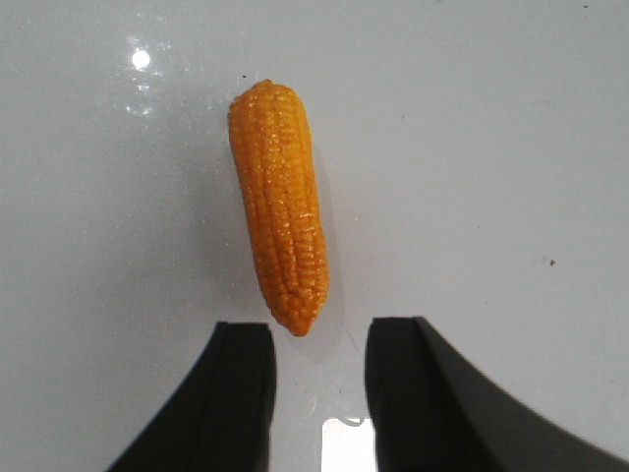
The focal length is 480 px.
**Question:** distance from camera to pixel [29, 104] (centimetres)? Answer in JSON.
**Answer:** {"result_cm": 28.9}

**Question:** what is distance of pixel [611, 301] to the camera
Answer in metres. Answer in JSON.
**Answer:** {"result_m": 0.287}

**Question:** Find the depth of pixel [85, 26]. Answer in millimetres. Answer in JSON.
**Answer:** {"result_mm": 301}

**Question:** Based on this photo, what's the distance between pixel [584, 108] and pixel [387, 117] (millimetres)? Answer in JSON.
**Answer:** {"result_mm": 126}

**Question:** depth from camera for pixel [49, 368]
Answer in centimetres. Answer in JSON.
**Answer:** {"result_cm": 26.3}

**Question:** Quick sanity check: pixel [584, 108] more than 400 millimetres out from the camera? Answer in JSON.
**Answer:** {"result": false}

